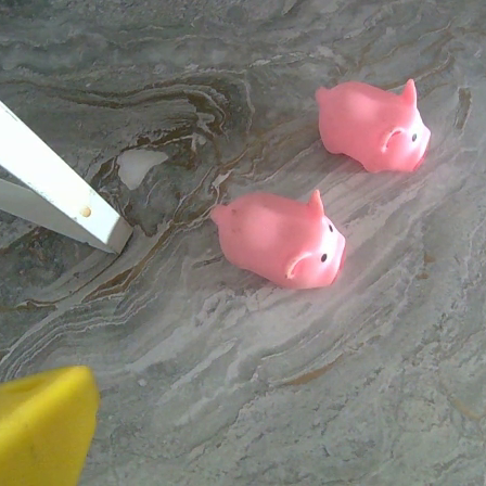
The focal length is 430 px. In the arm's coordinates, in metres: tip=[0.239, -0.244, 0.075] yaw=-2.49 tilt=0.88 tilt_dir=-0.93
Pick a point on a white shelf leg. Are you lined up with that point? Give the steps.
White shelf leg: pixel (33, 166)
Where the gripper would land if lowered straight down: (305, 400)
Offset right in the picture ≈ -0.072 m
Offset up in the picture ≈ 0.055 m
Picture right, in the arm's axes = (cos(yaw), sin(yaw)) = (cos(-2.49), sin(-2.49)) = (-0.795, -0.606)
Picture up, in the arm's axes = (-sin(yaw), cos(yaw)) = (0.606, -0.795)
Move = offset right · picture right + offset up · picture up = -0.072 · (-0.795, -0.606) + 0.055 · (0.606, -0.795) = (0.091, 0.000) m
Target = tip + move = (0.239, -0.244) + (0.091, 0.000) = (0.330, -0.244) m
Length of the move = √(0.091² + 0.000²) = 0.091 m
Lined up (within 0.02 m)? 0.091 ≥ 0.02, so no
